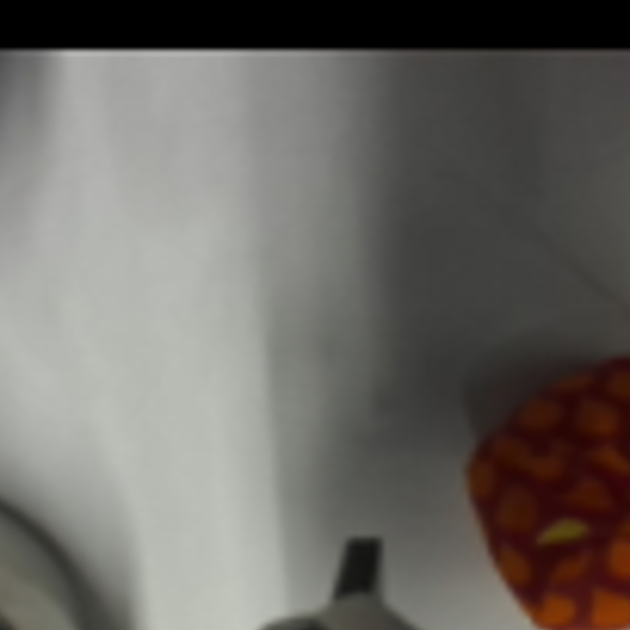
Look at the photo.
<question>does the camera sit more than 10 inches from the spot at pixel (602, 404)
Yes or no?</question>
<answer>no</answer>
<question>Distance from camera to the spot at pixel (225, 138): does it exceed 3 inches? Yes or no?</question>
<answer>yes</answer>
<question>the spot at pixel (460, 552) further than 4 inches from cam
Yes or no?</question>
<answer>yes</answer>
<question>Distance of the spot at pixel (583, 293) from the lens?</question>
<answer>7.6 inches</answer>
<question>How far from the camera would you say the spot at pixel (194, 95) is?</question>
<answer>7.9 inches</answer>
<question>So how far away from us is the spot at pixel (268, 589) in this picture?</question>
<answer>8.5 inches</answer>
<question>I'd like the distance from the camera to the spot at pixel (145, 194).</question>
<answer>8.1 inches</answer>
